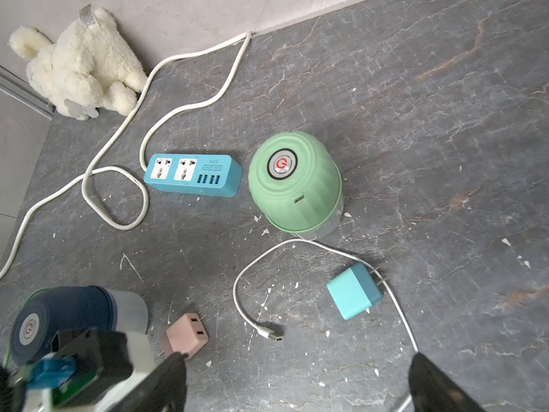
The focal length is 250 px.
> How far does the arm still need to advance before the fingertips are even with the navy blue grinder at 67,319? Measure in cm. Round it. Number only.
14
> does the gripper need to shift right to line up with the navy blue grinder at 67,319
Nope.
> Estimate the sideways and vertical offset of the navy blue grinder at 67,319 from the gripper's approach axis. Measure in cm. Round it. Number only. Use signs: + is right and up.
-26, -13
